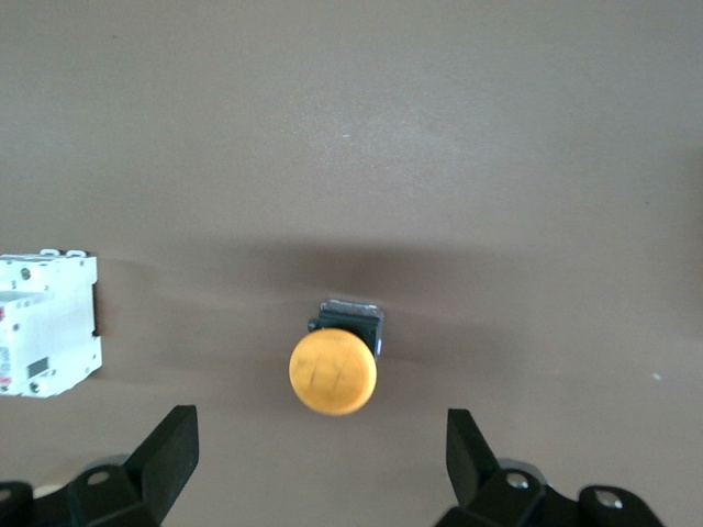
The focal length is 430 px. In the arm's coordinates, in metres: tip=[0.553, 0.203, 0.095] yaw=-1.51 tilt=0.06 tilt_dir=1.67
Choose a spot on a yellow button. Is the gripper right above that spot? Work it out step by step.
Yellow button: pixel (333, 372)
Going straight down, the gripper lands at: (332, 394)
Error right in the picture: about 0.001 m
Error up in the picture: about 0.009 m
Picture right, in the arm's axes = (cos(yaw), sin(yaw)) = (cos(-1.51), sin(-1.51)) = (0.061, -0.998)
Picture up, in the arm's axes = (-sin(yaw), cos(yaw)) = (0.998, 0.061)
Move = error right * picture right + error up * picture up = 0.001 * (0.061, -0.998) + 0.009 * (0.998, 0.061) = (0.009, 0.000) m
Goal = tip + move = (0.553, 0.203) + (0.009, 0.000) = (0.562, 0.203) m
Distance to move = sqrt(0.009^2 + 0.000^2) = 0.009 m
Lined up (within 0.02 m)? 0.009 < 0.02, so yes
